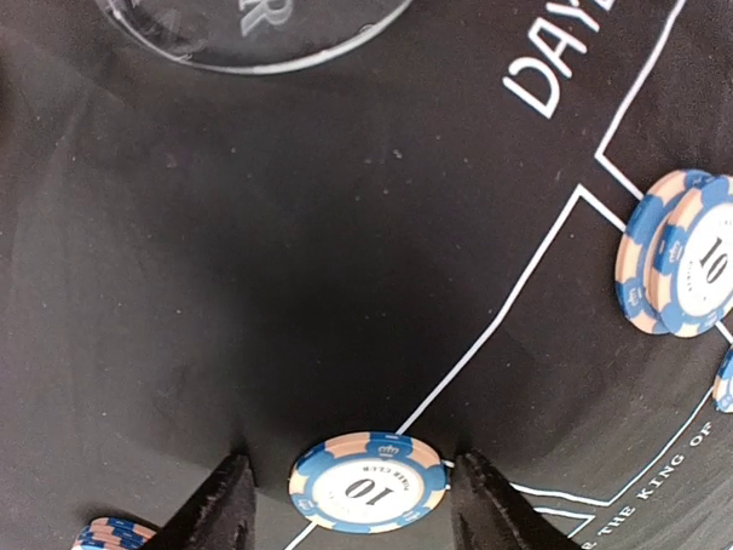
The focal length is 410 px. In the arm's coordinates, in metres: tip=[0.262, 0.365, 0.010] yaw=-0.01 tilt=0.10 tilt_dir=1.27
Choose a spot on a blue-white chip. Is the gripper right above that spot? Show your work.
Blue-white chip: at (368, 482)
Going straight down, the gripper lands at: (353, 473)
Error right in the image ≈ 0.003 m
Error up in the image ≈ -0.001 m
Image right, in the arm's axes = (cos(yaw), sin(yaw)) = (cos(-0.01), sin(-0.01)) = (1.000, -0.010)
Image up, in the arm's axes = (-sin(yaw), cos(yaw)) = (0.010, 1.000)
Move = error right × image right + error up × image up = 0.003 × (1.000, -0.010) + (-0.001) × (0.010, 1.000) = (0.003, -0.001) m
New position = tip + move = (0.262, 0.365) + (0.003, -0.001) = (0.265, 0.364) m
Length of the move = √(0.003² + (-0.001)²) = 0.003 m
Lined up (within 0.02 m)? 0.003 < 0.02, so yes
